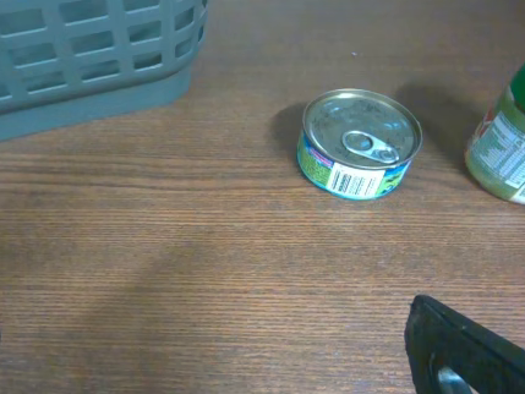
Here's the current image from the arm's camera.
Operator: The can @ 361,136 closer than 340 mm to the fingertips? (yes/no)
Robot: Yes
